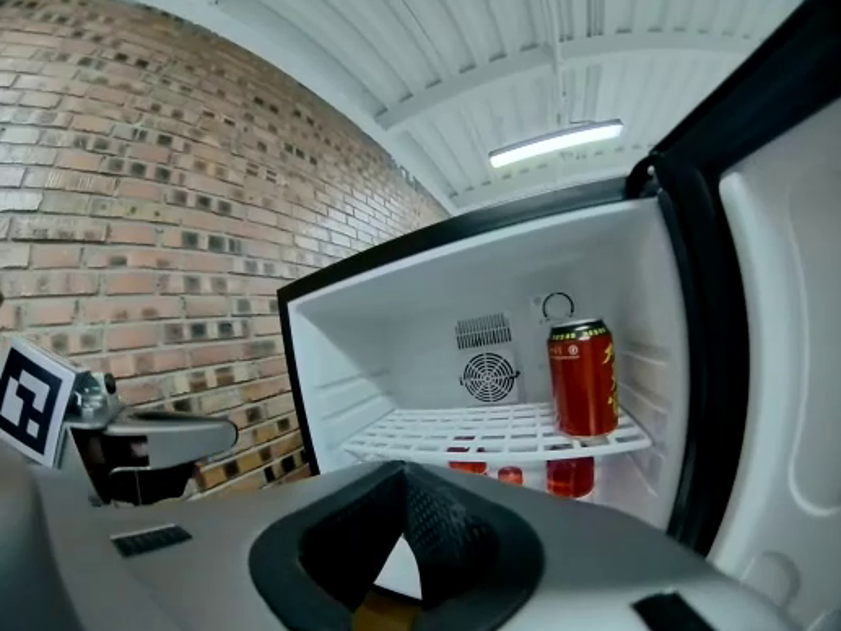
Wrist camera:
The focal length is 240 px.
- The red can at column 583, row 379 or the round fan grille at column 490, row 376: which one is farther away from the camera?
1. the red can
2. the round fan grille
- 2.
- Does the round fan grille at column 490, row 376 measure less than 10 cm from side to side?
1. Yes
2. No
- 1.
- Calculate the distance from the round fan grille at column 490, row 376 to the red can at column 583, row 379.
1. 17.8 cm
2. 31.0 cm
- 1.
